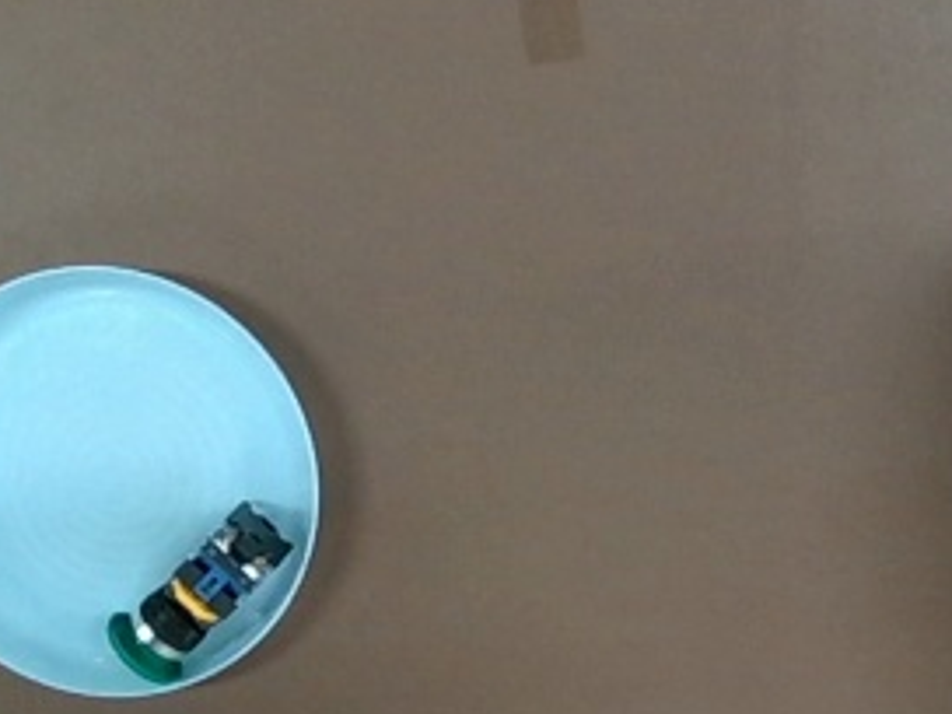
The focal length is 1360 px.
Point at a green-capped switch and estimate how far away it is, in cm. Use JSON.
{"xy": [201, 593], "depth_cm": 55.5}
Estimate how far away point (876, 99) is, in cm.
54.5
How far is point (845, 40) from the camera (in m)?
0.542
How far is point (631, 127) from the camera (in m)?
0.552
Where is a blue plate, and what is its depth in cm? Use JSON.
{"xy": [1, 460], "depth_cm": 58.6}
